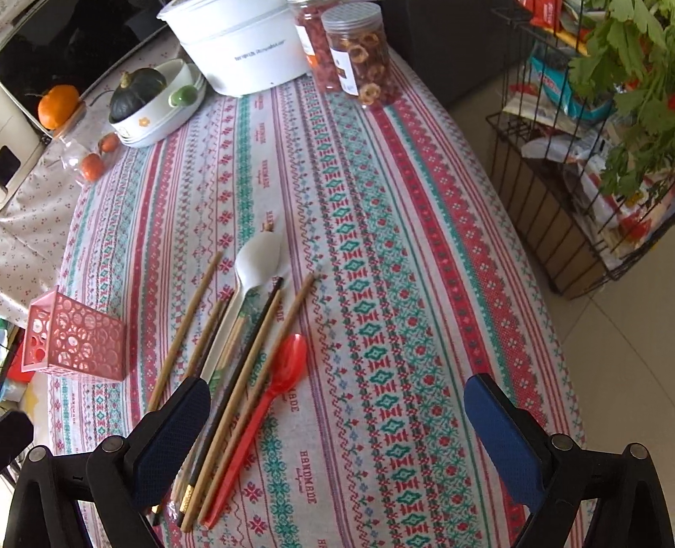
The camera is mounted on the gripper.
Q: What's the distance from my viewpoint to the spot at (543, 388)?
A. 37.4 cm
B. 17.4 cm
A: B
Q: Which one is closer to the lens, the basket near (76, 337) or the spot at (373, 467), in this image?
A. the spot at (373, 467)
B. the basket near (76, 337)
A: A
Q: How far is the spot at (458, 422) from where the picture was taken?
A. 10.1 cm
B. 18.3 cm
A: B
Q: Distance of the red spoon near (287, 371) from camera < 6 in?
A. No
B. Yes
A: A
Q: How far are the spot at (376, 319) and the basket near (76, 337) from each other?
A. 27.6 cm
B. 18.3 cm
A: A
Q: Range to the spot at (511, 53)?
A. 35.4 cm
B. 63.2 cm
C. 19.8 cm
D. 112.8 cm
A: B
